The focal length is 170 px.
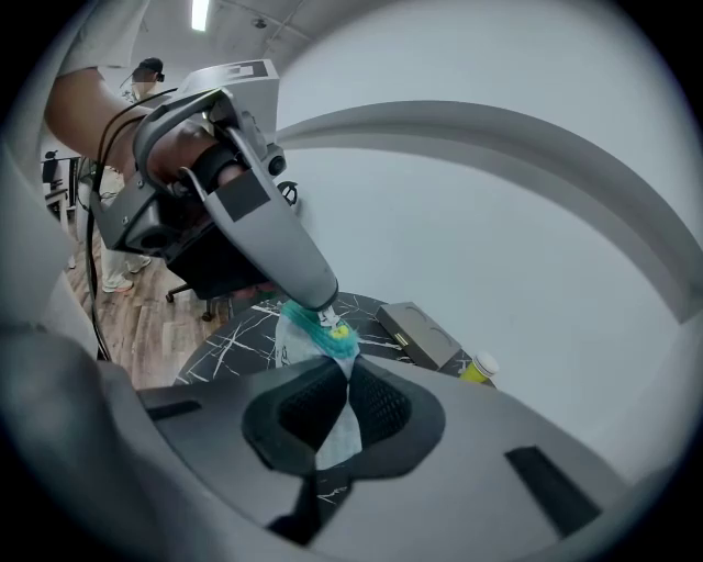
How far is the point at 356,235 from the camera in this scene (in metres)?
0.858

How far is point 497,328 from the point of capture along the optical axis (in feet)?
1.455

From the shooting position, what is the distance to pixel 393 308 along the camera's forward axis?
0.506m

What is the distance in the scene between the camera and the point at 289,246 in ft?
0.222

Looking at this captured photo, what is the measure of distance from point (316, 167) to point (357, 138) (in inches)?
15.46

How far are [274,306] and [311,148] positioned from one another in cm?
133.2

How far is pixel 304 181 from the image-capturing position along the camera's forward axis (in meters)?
1.192

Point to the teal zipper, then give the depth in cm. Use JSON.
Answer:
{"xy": [309, 325], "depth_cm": 11.1}

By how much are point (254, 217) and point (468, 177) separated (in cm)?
71.1

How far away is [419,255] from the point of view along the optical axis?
2.088 ft

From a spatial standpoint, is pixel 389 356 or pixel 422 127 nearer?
pixel 389 356

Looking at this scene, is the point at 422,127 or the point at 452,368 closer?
the point at 452,368

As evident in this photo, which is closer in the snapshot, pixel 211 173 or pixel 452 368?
pixel 211 173

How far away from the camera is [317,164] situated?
1071mm

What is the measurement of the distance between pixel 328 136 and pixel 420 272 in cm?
113.4

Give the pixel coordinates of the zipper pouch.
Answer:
(338,435)

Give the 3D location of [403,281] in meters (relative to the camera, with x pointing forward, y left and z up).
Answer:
(0.689, -0.229, -0.024)

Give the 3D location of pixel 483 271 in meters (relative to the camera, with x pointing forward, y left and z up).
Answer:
(0.475, -0.454, 0.014)

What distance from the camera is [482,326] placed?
477 millimetres
